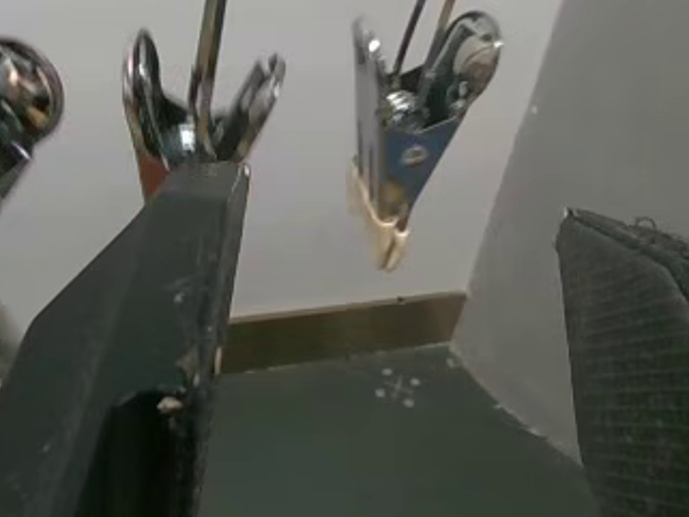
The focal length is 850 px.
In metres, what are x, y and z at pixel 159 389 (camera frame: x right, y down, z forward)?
(-0.014, 0.010, 0.065)

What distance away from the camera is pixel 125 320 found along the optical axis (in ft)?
0.232

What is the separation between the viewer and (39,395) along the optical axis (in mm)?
66

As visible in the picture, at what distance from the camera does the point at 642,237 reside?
3.58 inches

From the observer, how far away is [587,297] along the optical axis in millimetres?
97

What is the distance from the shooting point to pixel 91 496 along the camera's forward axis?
0.061m

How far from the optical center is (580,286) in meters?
0.100

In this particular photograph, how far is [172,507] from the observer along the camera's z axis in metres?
0.070

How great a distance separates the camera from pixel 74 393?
6.6cm

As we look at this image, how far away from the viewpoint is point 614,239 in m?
0.094
